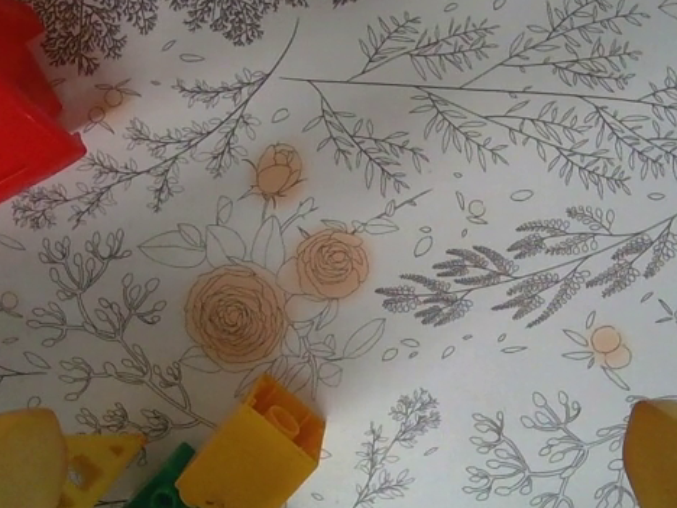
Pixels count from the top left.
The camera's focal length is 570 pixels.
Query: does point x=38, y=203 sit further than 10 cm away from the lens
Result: Yes.
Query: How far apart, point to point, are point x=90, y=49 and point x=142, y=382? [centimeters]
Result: 12.8 cm.
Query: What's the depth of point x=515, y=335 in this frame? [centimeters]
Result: 20.9 cm.
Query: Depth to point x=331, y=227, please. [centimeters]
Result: 20.8 cm.
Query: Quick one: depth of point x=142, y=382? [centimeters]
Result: 22.1 cm.
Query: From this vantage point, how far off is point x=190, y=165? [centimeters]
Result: 20.8 cm.
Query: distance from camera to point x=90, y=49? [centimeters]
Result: 20.5 cm.
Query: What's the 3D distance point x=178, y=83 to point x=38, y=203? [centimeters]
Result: 7.2 cm.
